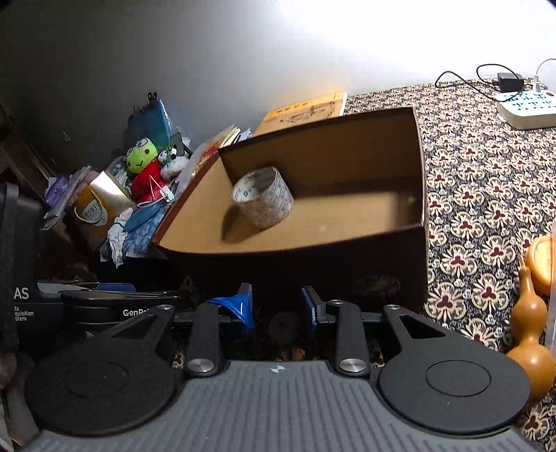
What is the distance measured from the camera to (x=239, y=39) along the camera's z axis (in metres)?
0.568

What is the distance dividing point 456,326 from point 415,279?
0.073m

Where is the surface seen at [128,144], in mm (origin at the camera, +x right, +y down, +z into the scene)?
(-698, -386, 1008)

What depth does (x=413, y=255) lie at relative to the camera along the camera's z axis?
162mm

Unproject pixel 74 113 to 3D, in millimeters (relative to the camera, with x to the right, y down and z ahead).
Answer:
(-1108, -618, 965)

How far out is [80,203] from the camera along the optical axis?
672 mm

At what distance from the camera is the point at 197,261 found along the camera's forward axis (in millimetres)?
253

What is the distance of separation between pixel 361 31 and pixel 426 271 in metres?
0.583

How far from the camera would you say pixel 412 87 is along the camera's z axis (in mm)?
512

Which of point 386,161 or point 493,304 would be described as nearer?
point 493,304

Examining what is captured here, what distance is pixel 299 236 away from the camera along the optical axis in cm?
34.9

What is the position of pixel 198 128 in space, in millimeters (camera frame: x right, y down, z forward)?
(-291, -353, 849)

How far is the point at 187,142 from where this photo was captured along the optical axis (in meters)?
0.871

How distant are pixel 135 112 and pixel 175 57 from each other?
0.325m

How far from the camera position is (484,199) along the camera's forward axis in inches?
9.53

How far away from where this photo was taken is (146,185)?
73.2 centimetres

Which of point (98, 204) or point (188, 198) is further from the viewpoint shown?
point (98, 204)

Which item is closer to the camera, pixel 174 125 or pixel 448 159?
pixel 448 159

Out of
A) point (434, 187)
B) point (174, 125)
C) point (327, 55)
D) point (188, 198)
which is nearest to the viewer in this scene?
point (434, 187)

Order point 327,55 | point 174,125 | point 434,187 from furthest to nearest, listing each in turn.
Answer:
1. point 174,125
2. point 327,55
3. point 434,187

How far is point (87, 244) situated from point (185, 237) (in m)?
0.875

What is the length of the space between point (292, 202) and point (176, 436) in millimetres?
373

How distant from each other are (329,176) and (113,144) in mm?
1178
